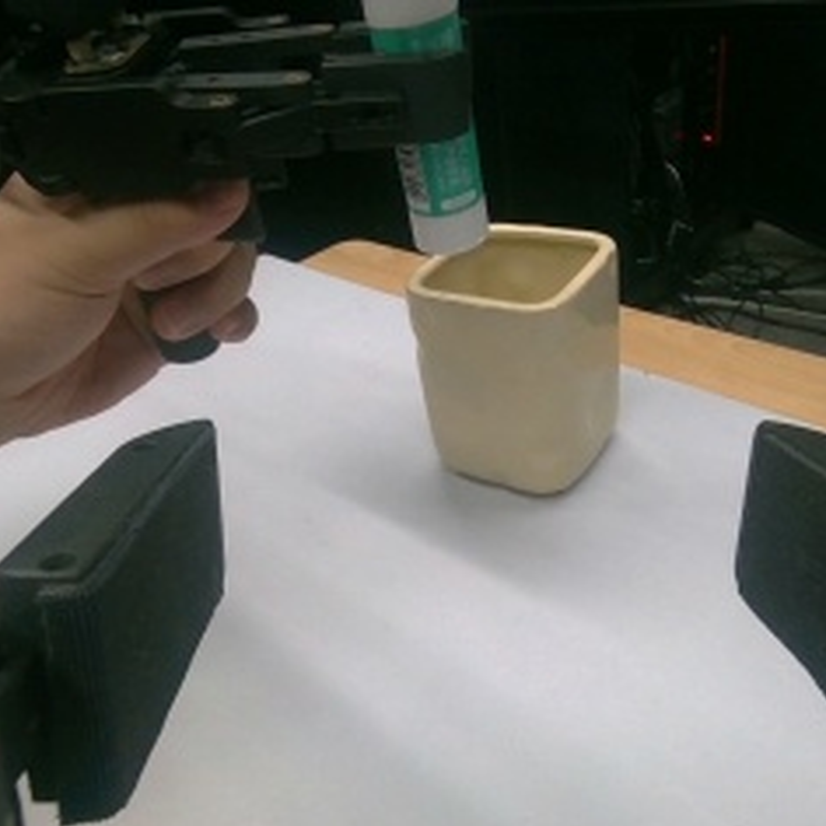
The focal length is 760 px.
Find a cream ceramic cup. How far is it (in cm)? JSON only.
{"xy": [516, 379], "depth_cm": 33.3}
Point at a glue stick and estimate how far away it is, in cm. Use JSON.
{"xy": [442, 222], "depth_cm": 24.1}
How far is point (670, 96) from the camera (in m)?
1.858
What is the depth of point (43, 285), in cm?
22.5
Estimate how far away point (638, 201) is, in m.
1.846
